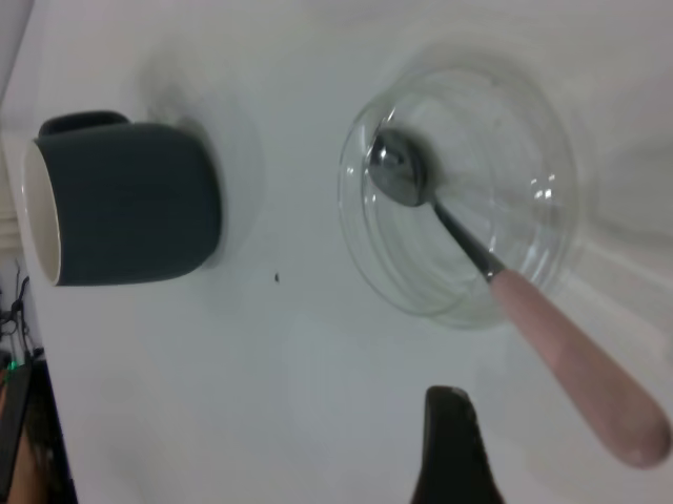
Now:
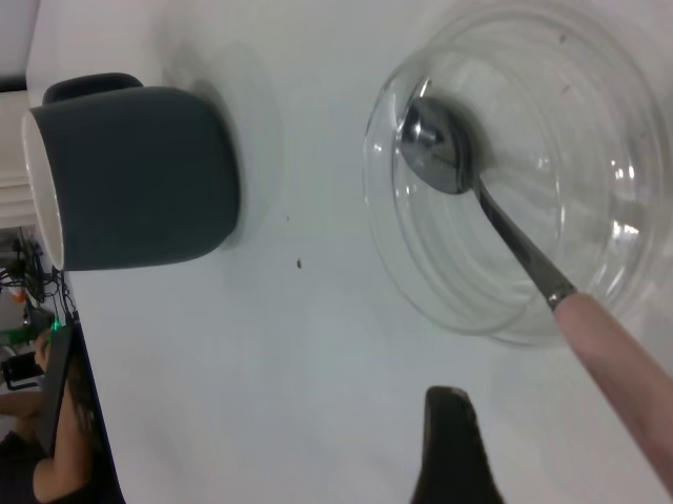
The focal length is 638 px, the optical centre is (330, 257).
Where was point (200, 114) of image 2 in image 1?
[187, 147]
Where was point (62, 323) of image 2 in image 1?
[20, 363]
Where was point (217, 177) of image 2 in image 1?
[202, 202]
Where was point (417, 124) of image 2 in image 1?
[383, 150]
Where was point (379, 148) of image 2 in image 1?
[351, 170]
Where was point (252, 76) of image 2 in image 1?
[236, 113]
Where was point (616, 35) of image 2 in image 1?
[534, 81]
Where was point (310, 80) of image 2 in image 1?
[290, 116]
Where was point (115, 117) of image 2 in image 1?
[112, 147]
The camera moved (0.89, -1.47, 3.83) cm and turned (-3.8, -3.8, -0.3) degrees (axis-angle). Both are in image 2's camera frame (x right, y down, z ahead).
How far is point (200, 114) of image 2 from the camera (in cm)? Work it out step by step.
Same point in image 1: (187, 147)
Lens distortion: small
Corrected for the turn = (187, 147) rotated by (3.8, 3.8, 0.3) degrees = (230, 104)
Disparity in x = 230 - 200 = 30 px
Pixels from centre = 230 - 330 = -100 px
Depth = (focal length * move right - pixels from centre * move ahead) / disparity = (638 * 0.89 - (-100) * 3.83) / 30 = (567.82 - (-383)) / 30 = 950.82 / 30 = 31.7 cm
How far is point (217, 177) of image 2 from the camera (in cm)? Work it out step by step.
Same point in image 1: (202, 202)
Lens distortion: small
Corrected for the turn = (202, 202) rotated by (3.8, 3.8, 0.3) degrees = (245, 159)
Disparity in x = 245 - 217 = 28 px
Pixels from centre = 245 - 330 = -85 px
Depth = (focal length * move right - pixels from centre * move ahead) / disparity = (638 * 0.89 - (-85) * 3.83) / 28 = (567.82 - (-325.55)) / 28 = 893.37 / 28 = 31.9 cm
